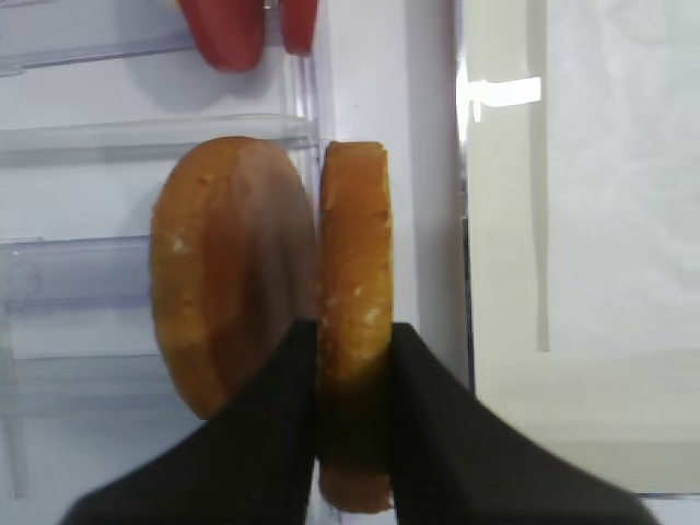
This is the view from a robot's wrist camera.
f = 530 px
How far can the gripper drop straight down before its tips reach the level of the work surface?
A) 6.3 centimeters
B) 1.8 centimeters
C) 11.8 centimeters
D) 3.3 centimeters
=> C) 11.8 centimeters
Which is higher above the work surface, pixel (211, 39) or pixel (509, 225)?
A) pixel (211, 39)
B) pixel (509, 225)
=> A) pixel (211, 39)
